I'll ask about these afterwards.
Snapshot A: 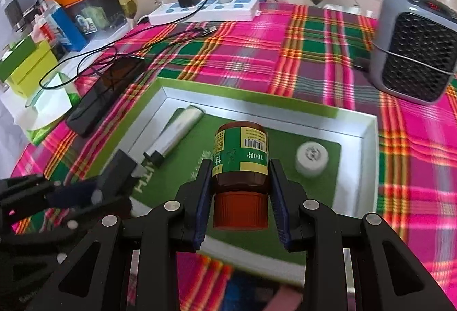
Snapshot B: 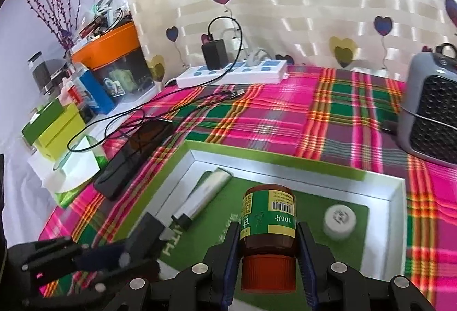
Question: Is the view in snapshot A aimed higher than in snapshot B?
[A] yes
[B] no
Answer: B

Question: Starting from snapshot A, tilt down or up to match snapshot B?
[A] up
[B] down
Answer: A

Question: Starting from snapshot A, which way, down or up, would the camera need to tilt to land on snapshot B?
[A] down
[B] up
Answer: B

